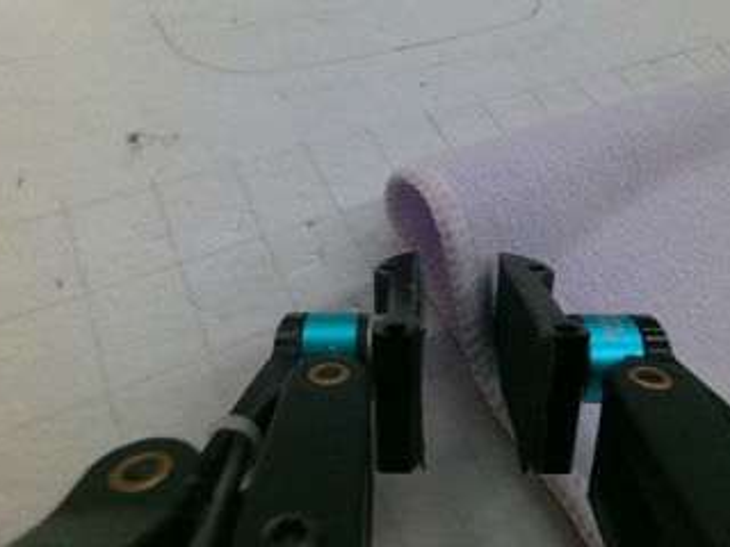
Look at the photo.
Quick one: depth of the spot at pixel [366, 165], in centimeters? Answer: 14
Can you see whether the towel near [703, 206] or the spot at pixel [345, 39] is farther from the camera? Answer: spot at pixel [345, 39]
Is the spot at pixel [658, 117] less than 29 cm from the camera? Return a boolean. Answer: True
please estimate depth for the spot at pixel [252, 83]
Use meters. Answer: 0.15
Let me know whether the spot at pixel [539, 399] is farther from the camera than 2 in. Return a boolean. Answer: True
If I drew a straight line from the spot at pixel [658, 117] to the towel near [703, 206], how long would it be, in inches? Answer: 1
